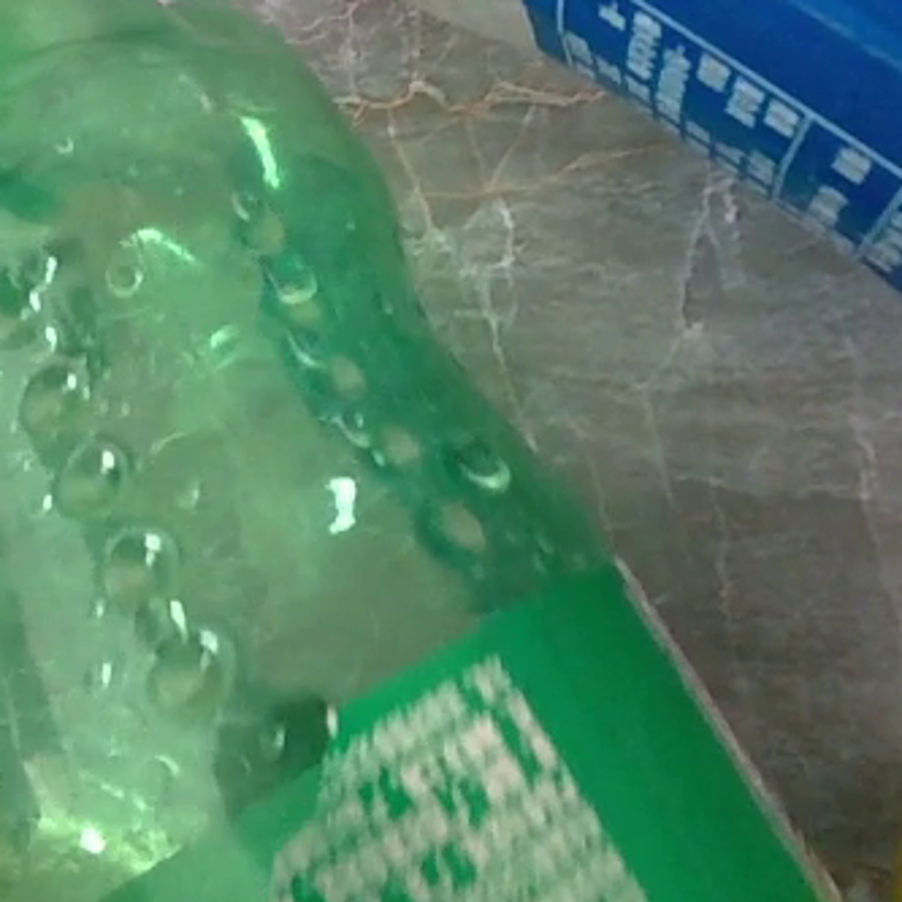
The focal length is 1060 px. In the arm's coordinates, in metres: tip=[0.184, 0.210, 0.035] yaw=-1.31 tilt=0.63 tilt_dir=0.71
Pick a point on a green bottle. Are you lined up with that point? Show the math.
Green bottle: at (223, 627)
Going straight down, the gripper lands at: (429, 850)
Error right in the image: about -0.005 m
Error up in the image: about 0.021 m
Image right, in the arm's axes = (cos(yaw), sin(yaw)) = (cos(-1.31), sin(-1.31)) = (0.258, -0.966)
Image up, in the arm's axes = (-sin(yaw), cos(yaw)) = (0.966, 0.258)
Move = error right * image right + error up * image up = -0.005 * (0.258, -0.966) + 0.021 * (0.966, 0.258) = (0.019, 0.010) m
Goal = tip + move = (0.184, 0.210) + (0.019, 0.010) = (0.203, 0.220) m
Length of the move = sqrt(0.019^2 + 0.010^2) = 0.021 m
Lined up (within 0.02 m)? 0.021 >= 0.02, so no
